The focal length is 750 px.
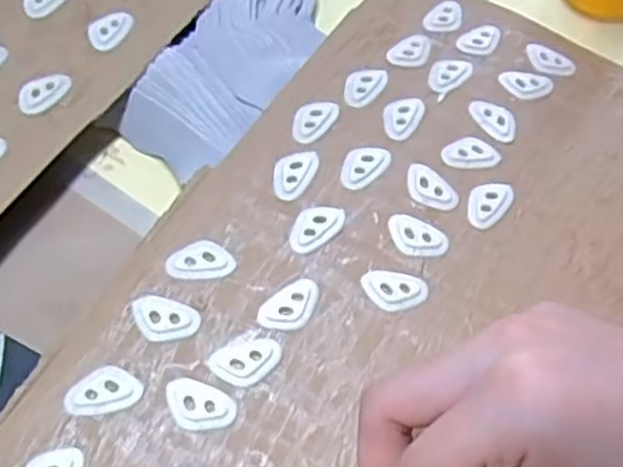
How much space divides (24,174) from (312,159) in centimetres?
12.3

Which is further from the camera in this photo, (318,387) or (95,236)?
(95,236)

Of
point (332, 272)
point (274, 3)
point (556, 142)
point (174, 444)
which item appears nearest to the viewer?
point (174, 444)

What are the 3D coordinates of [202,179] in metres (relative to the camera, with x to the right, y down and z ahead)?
(-0.045, -0.022, 0.316)

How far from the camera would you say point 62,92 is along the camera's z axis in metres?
0.350

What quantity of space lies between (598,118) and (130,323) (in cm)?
22.7

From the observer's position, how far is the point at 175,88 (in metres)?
0.357

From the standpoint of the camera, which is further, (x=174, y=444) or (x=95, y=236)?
(x=95, y=236)

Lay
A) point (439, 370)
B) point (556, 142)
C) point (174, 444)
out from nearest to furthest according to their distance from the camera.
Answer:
point (439, 370) < point (174, 444) < point (556, 142)

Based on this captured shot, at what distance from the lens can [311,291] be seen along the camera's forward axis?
0.955 feet

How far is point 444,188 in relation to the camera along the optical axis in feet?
1.033

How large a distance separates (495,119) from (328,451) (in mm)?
166

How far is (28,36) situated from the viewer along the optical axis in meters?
0.368

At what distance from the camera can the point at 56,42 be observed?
0.367 m

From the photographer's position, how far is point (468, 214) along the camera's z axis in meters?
0.311

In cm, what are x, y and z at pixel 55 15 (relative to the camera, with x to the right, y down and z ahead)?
(-12.4, -10.6, 37.6)

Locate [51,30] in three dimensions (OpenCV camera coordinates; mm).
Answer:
(-124, -98, 372)

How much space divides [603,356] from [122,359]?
0.167 metres

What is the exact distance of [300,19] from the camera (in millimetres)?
385

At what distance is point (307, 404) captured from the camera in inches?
10.65

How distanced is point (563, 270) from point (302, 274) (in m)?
0.106

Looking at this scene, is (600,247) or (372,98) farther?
(372,98)

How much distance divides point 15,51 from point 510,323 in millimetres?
268
